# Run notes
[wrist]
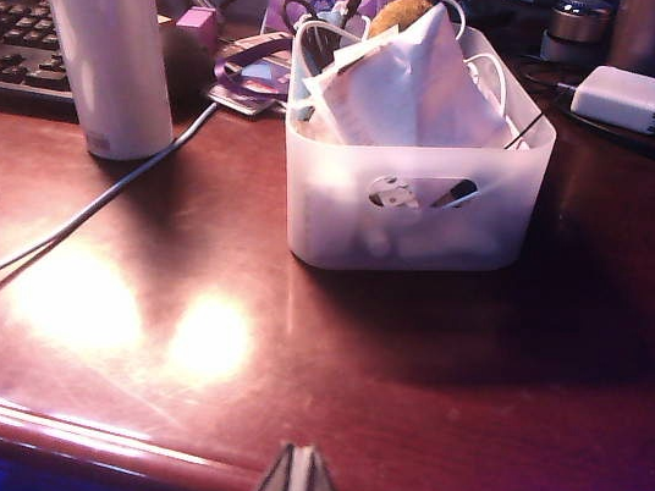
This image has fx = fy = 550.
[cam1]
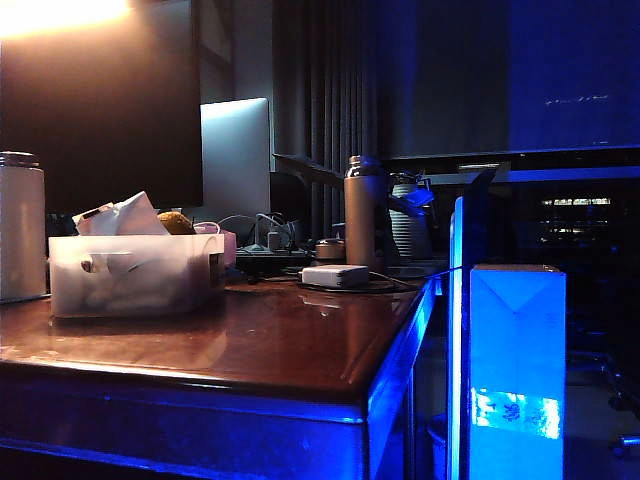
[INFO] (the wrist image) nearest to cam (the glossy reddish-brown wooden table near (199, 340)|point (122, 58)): the glossy reddish-brown wooden table near (199, 340)
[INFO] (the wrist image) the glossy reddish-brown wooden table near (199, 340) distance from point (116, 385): 1.7 inches
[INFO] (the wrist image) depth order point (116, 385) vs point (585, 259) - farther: point (585, 259)
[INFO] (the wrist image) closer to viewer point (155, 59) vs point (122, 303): point (122, 303)
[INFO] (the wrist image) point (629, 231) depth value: 14.7 inches
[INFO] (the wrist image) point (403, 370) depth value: 10.9 inches
